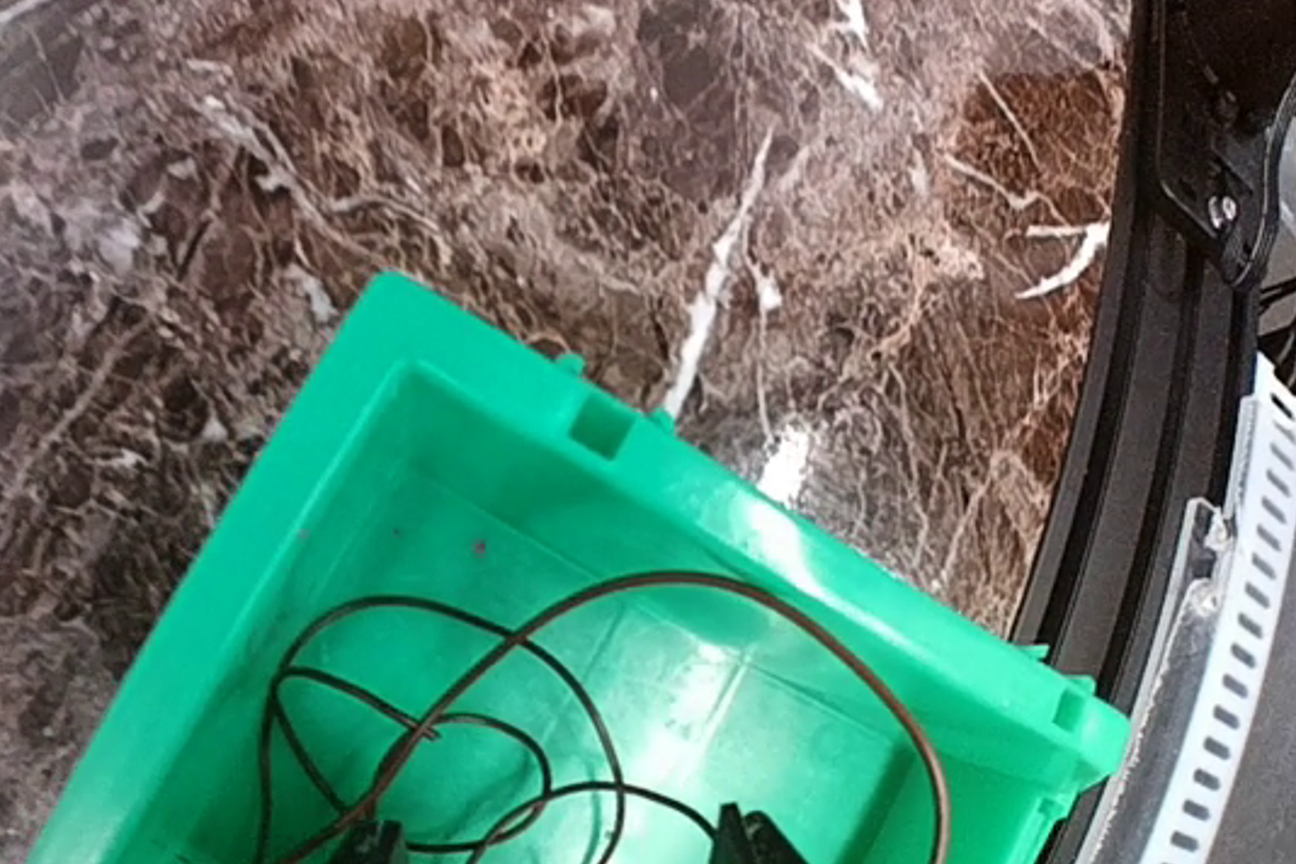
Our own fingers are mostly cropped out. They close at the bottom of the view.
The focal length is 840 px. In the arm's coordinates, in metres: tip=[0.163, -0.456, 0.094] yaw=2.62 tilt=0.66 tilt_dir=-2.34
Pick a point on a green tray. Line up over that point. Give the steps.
Green tray: at (734, 702)
Where the gripper would land: (494, 752)
Error right in the picture ≈ 0.054 m
Error up in the picture ≈ 0.008 m
Picture right, in the arm's axes = (cos(yaw), sin(yaw)) = (cos(2.62), sin(2.62)) = (-0.867, 0.498)
Picture up, in the arm's axes = (-sin(yaw), cos(yaw)) = (-0.498, -0.867)
Move = error right × picture right + error up × picture up = 0.054 × (-0.867, 0.498) + 0.008 × (-0.498, -0.867) = (-0.051, 0.020) m
New position = tip + move = (0.163, -0.456) + (-0.051, 0.020) = (0.112, -0.436) m
Distance to move = √((-0.051)² + 0.020²) = 0.055 m
Lined up already (within 0.02 m)? 0.055 ≥ 0.02, so no
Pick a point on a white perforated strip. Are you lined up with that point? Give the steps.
White perforated strip: at (1207, 758)
Where the gripper would land: (494, 752)
Error right in the picture ≈ 0.227 m
Error up in the picture ≈ -0.037 m
Picture right, in the arm's axes = (cos(yaw), sin(yaw)) = (cos(2.62), sin(2.62)) = (-0.867, 0.498)
Picture up, in the arm's axes = (-sin(yaw), cos(yaw)) = (-0.498, -0.867)
Move = error right × picture right + error up × picture up = 0.227 × (-0.867, 0.498) + (-0.037) × (-0.498, -0.867) = (-0.178, 0.145) m
New position = tip + move = (0.163, -0.456) + (-0.178, 0.145) = (-0.015, -0.311) m
Distance to move = √((-0.178)² + 0.145²) = 0.230 m
Lined up (within 0.02 m)? 0.230 ≥ 0.02, so no
